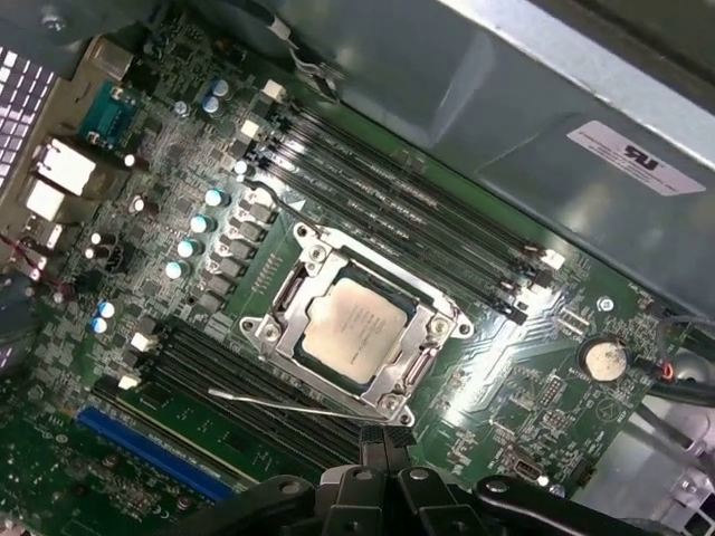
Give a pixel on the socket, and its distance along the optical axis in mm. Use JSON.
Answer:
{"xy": [358, 332], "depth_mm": 218}

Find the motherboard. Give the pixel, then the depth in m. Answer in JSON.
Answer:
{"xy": [201, 369], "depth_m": 0.229}

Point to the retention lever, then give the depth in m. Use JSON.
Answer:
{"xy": [226, 395], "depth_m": 0.230}

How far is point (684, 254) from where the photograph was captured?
0.146 meters

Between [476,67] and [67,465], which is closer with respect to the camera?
[476,67]

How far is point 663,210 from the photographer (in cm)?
12.2

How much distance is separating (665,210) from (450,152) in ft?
0.299

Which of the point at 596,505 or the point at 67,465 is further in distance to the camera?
the point at 596,505

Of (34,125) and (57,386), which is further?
(57,386)

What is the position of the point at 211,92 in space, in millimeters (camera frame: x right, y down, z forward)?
(-70, -89, 215)

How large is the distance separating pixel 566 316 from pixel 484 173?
0.086 metres

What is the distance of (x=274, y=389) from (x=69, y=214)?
13.0 centimetres

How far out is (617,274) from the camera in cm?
21.7

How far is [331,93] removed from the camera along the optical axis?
0.213 metres

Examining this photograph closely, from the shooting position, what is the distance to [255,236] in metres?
0.217

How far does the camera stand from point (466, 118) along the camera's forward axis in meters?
0.146

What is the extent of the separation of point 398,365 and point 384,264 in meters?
0.051

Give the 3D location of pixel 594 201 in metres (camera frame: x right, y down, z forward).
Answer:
(0.081, -0.025, 0.149)

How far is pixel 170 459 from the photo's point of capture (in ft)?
0.770

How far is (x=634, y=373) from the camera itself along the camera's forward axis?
222 mm
